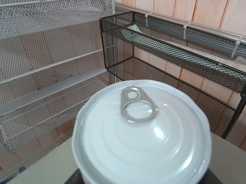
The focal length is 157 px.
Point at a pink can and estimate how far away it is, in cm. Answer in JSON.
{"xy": [142, 134], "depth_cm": 8.7}
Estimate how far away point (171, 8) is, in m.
0.398
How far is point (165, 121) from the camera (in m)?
0.094
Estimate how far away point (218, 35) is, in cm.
30.2
